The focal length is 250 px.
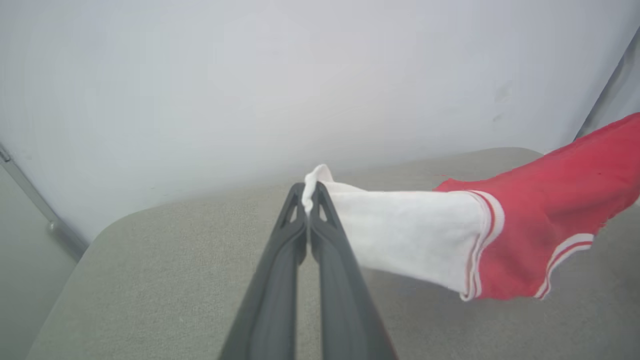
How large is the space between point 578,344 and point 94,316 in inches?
24.83

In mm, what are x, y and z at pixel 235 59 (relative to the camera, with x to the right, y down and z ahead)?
(-185, -255, 546)

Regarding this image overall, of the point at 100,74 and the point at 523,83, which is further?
the point at 523,83

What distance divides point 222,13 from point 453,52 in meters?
0.593

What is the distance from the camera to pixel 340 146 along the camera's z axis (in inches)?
28.82

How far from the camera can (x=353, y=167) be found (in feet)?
2.544

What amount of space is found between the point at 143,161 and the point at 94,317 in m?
0.402

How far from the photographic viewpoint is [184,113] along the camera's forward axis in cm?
58.0

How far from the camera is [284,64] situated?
0.575 metres

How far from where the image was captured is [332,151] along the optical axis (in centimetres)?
73.5

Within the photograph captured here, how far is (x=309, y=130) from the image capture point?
0.680m

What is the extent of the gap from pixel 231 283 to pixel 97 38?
54.2 centimetres

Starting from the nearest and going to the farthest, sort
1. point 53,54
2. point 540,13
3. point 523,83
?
point 53,54 < point 540,13 < point 523,83

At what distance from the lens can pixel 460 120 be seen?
79.2 cm

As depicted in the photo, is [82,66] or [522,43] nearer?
[82,66]

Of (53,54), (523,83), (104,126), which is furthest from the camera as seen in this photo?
(523,83)

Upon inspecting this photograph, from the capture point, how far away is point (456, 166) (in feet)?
1.937

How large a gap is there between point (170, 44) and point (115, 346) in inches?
20.95

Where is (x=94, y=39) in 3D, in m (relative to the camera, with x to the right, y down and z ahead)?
(-0.445, -0.265, 0.461)

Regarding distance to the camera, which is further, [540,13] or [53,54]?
[540,13]

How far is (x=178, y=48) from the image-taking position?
50.7cm

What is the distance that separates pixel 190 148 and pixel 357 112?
1.495ft

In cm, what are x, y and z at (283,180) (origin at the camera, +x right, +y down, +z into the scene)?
(-10.6, 2.2, 74.3)
